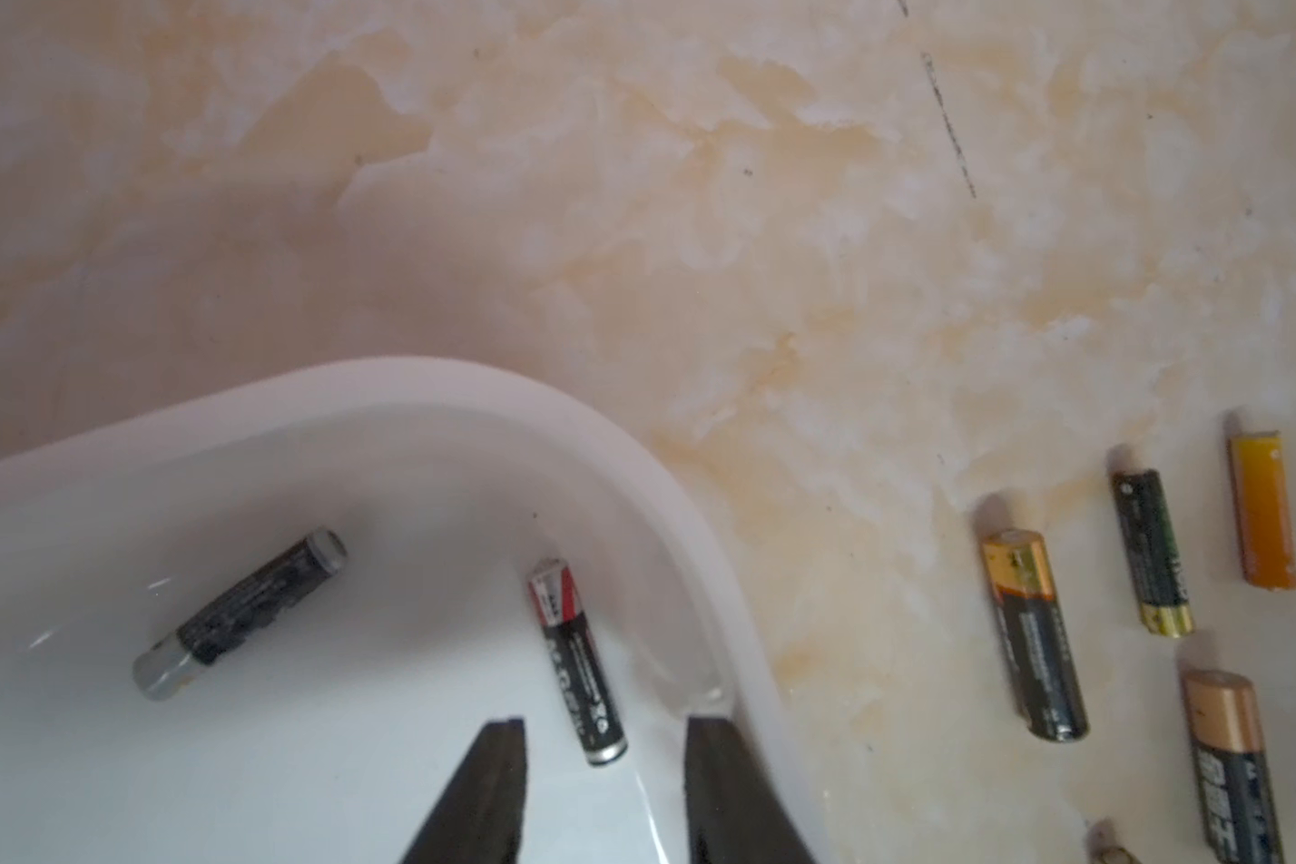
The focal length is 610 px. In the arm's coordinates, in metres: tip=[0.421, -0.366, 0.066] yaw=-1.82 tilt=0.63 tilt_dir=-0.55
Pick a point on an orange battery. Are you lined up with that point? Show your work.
Orange battery: at (1255, 452)
Spot straight below the gripper: (560, 674)
Offset right in the picture: about 0.210 m
Offset up in the picture: about 0.046 m
Picture right, in the arm's axes = (cos(yaw), sin(yaw)) = (cos(-1.82), sin(-1.82)) = (-0.247, -0.969)
Picture up, in the arm's axes = (-sin(yaw), cos(yaw)) = (0.969, -0.247)
Move = offset right * picture right + offset up * picture up = 0.210 * (-0.247, -0.969) + 0.046 * (0.969, -0.247) = (-0.007, -0.215) m
Target = tip + move = (0.421, -0.366) + (-0.007, -0.215) = (0.414, -0.581) m
Distance to move = sqrt((-0.007)^2 + (-0.215)^2) = 0.215 m
Lined up (within 0.02 m)? 0.215 >= 0.02, so no
